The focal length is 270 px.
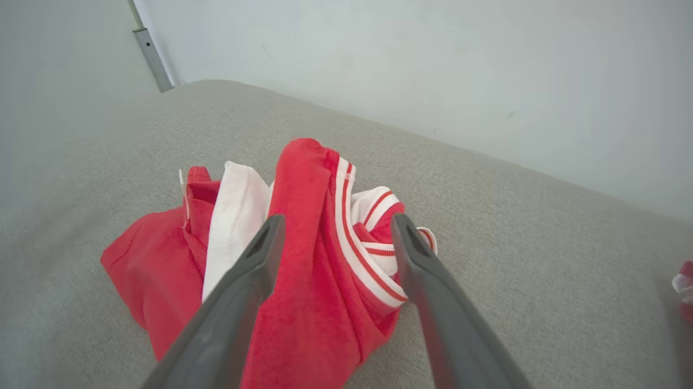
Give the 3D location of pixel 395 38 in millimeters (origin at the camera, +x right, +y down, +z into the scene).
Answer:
(85, -273, 458)

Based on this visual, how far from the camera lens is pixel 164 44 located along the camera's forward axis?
32.34 inches

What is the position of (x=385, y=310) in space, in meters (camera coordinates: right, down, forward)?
(0.023, 0.070, 0.161)

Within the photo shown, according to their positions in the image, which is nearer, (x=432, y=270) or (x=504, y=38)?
(x=432, y=270)

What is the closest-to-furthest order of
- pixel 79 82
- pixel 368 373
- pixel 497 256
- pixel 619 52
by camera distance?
pixel 368 373 → pixel 497 256 → pixel 619 52 → pixel 79 82

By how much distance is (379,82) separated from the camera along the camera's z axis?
52.3 cm

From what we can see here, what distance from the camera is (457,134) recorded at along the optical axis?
19.80 inches

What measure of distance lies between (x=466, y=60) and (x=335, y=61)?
0.849ft

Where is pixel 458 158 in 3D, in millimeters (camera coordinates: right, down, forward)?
(144, -46, 341)

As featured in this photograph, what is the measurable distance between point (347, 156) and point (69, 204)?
12.41 inches

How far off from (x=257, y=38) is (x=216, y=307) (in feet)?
2.309

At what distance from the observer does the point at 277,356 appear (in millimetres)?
125

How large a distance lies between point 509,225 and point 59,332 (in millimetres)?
393

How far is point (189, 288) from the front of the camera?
17.3 cm

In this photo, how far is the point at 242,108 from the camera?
16.57 inches

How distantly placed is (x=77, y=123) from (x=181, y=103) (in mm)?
583

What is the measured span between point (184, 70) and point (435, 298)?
1.047 meters

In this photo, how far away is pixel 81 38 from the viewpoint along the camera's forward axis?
67.0 centimetres

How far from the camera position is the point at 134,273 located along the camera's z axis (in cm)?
18.4

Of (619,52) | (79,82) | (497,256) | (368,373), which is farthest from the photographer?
(79,82)

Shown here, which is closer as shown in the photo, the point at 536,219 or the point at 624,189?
the point at 536,219

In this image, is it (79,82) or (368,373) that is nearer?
(368,373)

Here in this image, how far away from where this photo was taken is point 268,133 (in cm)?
36.0
